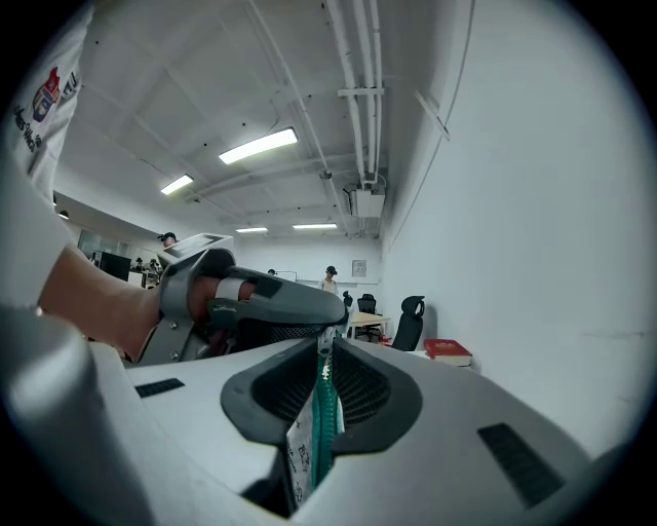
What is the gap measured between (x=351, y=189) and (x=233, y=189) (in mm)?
2735

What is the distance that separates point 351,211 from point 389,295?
193.9 cm

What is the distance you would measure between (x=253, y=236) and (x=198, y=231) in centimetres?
216.6

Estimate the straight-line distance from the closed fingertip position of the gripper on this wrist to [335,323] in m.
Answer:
0.021

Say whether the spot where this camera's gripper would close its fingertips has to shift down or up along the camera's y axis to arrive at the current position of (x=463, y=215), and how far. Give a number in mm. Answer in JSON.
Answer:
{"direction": "up", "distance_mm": 303}

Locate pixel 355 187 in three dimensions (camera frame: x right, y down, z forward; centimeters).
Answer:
(53.9, -136.7, 262.2)

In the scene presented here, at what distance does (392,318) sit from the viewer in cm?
249.7

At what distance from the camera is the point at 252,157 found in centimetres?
256.7

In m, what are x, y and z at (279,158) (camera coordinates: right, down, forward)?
(-0.899, -2.024, 2.616)

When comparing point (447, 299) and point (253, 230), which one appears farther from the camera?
point (253, 230)

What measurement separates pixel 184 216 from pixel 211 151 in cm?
236.6

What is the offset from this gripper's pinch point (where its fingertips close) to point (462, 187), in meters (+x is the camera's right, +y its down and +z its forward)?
(0.723, -0.449, 0.502)

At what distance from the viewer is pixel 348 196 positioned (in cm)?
272.1

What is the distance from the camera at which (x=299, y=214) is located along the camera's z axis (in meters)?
4.530

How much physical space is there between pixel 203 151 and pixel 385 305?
5217 mm

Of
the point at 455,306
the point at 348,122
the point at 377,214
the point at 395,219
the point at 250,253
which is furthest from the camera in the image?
the point at 250,253

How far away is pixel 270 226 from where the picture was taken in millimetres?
5357

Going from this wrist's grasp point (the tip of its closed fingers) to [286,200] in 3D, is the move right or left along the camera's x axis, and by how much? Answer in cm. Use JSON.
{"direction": "left", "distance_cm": 103.8}

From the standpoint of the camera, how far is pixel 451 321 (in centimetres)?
73.8

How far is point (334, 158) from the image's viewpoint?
2.417m

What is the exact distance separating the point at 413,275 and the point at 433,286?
1.810ft

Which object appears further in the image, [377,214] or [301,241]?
[301,241]

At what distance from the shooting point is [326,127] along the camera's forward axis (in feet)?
6.473

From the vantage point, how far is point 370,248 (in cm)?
493.1

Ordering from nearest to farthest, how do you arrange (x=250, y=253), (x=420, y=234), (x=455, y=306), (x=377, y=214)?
(x=455, y=306)
(x=420, y=234)
(x=377, y=214)
(x=250, y=253)

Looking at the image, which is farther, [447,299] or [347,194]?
[347,194]

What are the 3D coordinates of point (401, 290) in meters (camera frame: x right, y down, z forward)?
(1.066, 0.386, 2.030)
